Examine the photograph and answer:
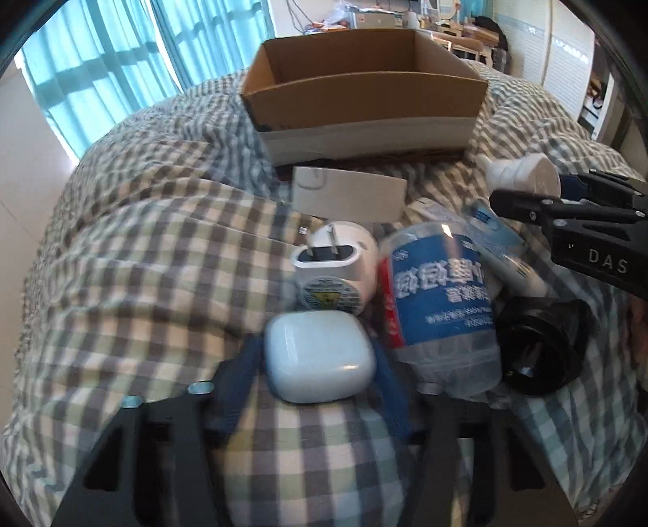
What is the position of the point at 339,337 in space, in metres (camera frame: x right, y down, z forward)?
(0.010, 0.025, 0.100)

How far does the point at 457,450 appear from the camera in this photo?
0.04 m

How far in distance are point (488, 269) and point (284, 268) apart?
137mm

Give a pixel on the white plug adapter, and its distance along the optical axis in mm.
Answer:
(336, 268), 114 mm

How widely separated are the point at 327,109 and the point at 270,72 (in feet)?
0.58

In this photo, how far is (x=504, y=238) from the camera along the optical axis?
0.472 feet

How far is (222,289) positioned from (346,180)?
92 mm

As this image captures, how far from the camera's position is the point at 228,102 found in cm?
35.0

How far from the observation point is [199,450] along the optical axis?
4.7 centimetres

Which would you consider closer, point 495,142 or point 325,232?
point 325,232

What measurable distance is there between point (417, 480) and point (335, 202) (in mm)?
139

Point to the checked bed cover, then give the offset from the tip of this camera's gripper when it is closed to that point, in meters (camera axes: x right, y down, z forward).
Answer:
[154,276], offset (-0.077, -0.035, -0.028)

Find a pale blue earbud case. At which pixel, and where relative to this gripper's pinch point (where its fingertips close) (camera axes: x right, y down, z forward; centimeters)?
[320,357], offset (0.2, -0.4, -3.8)

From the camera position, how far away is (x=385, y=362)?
91 millimetres

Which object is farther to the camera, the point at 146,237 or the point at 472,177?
the point at 472,177

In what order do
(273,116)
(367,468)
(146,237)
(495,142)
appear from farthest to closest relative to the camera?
(495,142)
(273,116)
(146,237)
(367,468)

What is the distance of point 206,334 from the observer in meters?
0.10

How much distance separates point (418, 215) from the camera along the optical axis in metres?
0.15

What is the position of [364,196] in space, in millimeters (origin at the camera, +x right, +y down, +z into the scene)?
(29, -47, 140)

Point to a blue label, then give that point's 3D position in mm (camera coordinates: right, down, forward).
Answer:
[438, 308], at (55, 14, 102)

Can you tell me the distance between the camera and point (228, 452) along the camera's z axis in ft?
0.21

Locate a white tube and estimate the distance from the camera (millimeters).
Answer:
(499, 250), 142 millimeters
